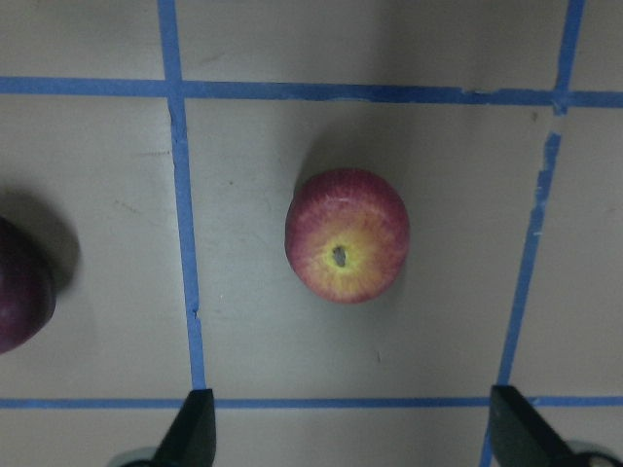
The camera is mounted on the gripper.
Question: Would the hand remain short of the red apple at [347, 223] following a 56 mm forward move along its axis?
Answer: yes

